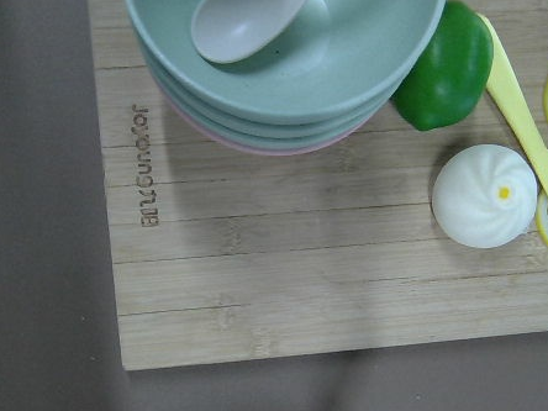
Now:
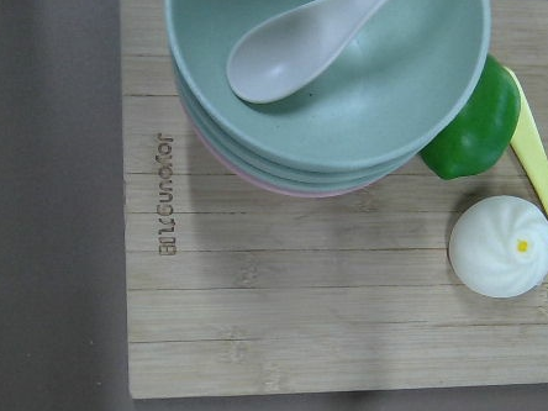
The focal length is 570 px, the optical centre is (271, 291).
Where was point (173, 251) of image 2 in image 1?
[155, 222]
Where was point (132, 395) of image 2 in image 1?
[125, 367]
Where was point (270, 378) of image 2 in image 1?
[261, 342]
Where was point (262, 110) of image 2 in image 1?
[230, 70]
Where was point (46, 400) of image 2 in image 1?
[42, 378]
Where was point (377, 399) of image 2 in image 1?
[369, 357]
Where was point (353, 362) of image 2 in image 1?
[343, 322]
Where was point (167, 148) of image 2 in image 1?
[142, 119]
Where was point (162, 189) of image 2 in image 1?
[140, 161]
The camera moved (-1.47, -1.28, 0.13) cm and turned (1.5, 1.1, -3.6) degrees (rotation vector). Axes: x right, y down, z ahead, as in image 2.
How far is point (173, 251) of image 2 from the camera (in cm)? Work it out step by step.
Same point in image 1: (155, 222)
Lens distortion: small
With the camera's turn undone = (155, 222) rotated by (-1.5, -1.1, 3.6) degrees = (148, 229)
Disparity in x = 148 - 173 = -25 px
Pixels from centre = 148 - 271 = -123 px
Depth = (focal length * move right - pixels from centre * move ahead) / disparity = (570 * (-1.47) - (-123) * 0.13) / (-25) = (-837.9 - (-15.99)) / (-25) = -821.91 / (-25) = 32.9 cm
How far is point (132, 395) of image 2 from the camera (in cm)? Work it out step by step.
Same point in image 1: (125, 367)
Lens distortion: small
With the camera's turn undone = (125, 367) rotated by (-1.5, -1.1, 3.6) degrees = (108, 373)
Disparity in x = 108 - 132 = -24 px
Pixels from centre = 108 - 271 = -163 px
Depth = (focal length * move right - pixels from centre * move ahead) / disparity = (570 * (-1.47) - (-163) * 0.13) / (-24) = (-837.9 - (-21.19)) / (-24) = -816.71 / (-24) = 34.0 cm
